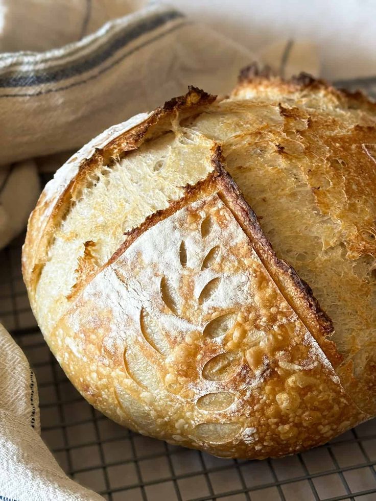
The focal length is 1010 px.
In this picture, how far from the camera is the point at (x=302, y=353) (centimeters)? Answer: 51.6 centimeters, roughly.
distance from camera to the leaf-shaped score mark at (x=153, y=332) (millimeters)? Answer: The camera is 526 millimeters from the leaf-shaped score mark at (x=153, y=332).
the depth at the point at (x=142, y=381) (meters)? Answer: I'd say 0.531 meters.
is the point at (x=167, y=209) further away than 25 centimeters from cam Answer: yes
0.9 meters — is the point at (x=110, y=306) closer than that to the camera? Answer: yes
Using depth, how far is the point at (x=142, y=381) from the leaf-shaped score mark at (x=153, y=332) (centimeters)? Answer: ~2.7 centimeters
